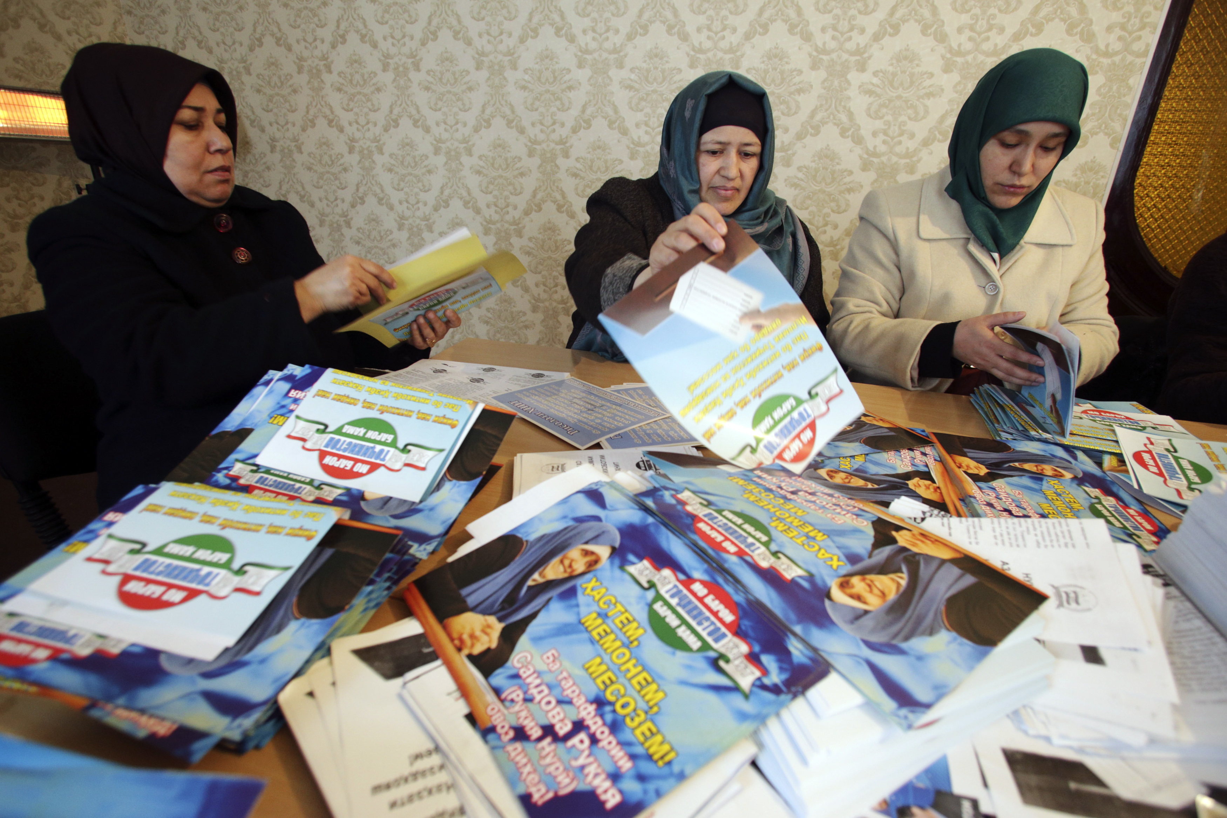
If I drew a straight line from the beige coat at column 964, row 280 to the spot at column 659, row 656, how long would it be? About 1.05 meters.
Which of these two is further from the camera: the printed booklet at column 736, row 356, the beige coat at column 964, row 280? The beige coat.
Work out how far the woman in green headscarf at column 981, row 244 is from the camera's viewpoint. About 1.24 meters.
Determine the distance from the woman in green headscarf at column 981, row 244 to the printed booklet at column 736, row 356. About 0.89 meters.
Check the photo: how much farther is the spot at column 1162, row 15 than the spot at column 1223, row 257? About 0.21 meters.
